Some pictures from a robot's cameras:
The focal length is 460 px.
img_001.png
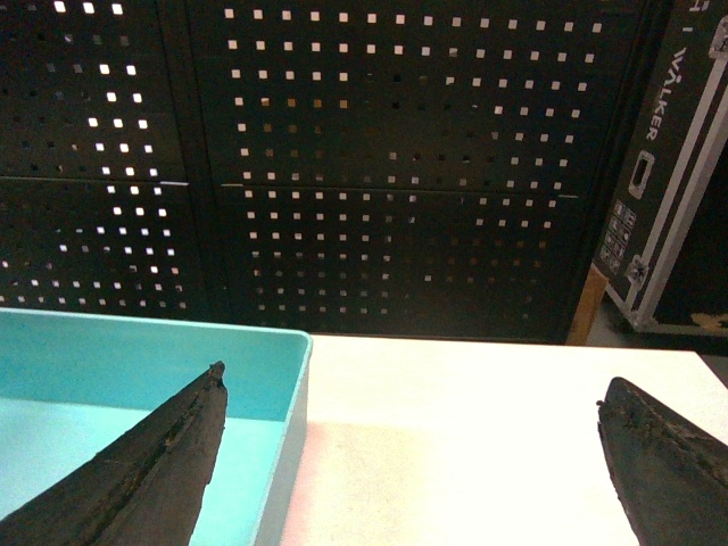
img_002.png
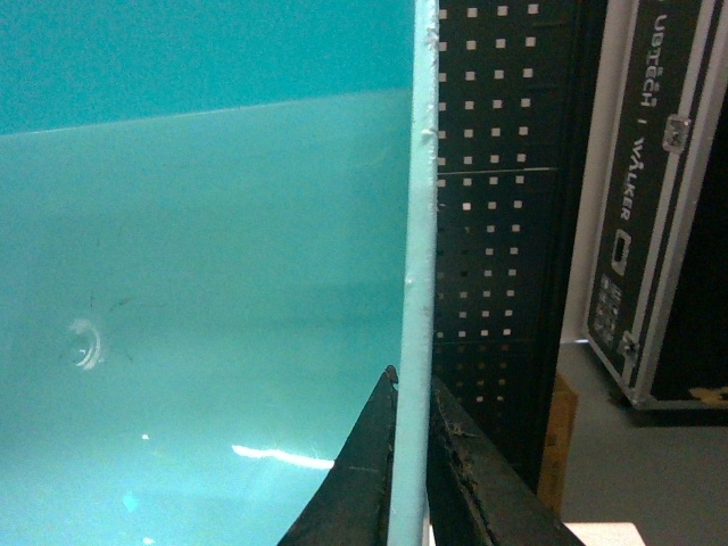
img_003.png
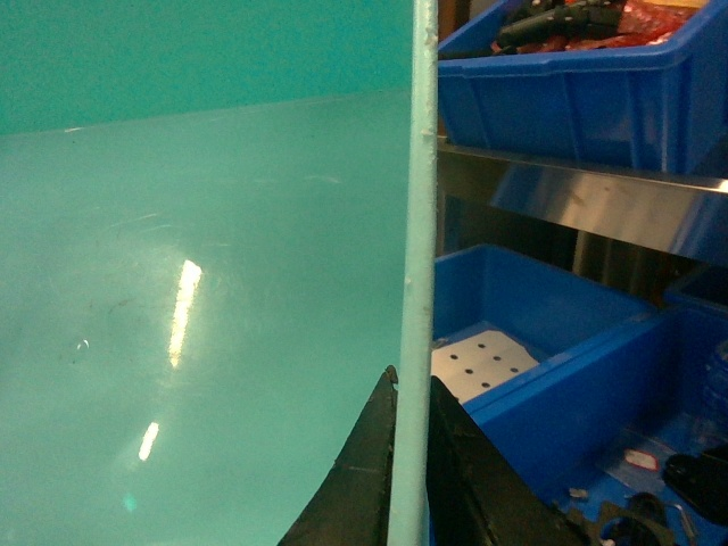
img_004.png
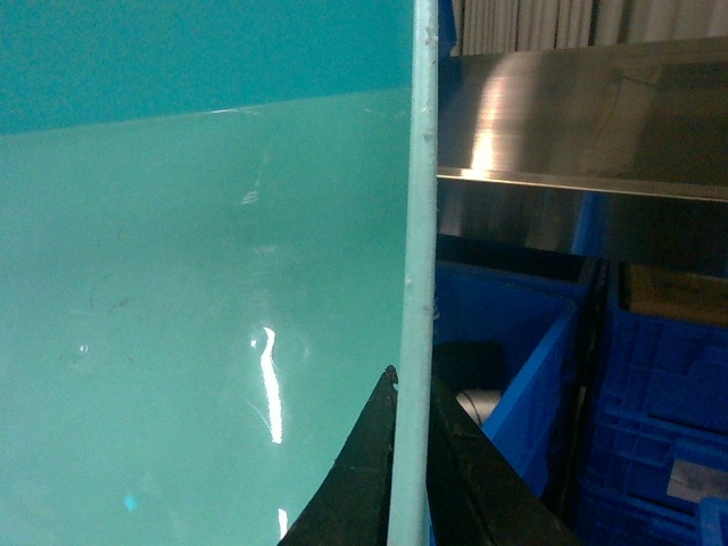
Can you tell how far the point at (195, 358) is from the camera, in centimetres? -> Close to 17.4 centimetres.
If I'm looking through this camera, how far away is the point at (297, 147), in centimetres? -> It's roughly 18.4 centimetres from the lens.
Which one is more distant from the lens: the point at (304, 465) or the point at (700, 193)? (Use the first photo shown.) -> Probably the point at (700, 193).
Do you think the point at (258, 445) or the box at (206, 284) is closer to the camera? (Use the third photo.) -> Going with the point at (258, 445).
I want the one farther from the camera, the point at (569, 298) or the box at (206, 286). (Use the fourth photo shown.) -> The point at (569, 298) sits farther back.
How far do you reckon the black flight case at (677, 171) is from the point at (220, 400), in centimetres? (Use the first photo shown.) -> Roughly 150.3 centimetres.
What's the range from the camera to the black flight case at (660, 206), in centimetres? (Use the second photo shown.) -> It's about 124.8 centimetres away.
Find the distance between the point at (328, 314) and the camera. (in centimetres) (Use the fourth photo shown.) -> Somewhere near 16.7 centimetres.
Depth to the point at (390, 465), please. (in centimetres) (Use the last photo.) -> The camera is 7.2 centimetres from the point at (390, 465).
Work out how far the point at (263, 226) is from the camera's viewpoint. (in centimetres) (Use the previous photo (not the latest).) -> Depth: 18.2 centimetres.
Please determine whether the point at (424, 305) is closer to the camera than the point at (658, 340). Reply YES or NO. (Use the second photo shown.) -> YES.
